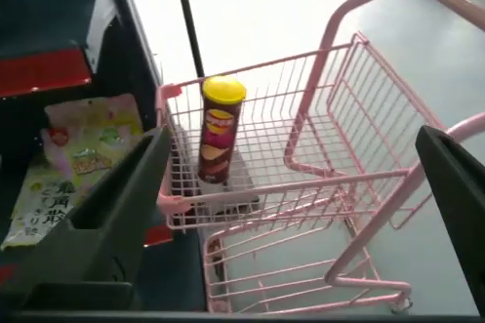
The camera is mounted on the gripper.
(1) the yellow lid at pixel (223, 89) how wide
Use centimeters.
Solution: 6.5 centimeters.
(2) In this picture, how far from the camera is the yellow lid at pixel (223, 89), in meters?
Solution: 0.508 meters.
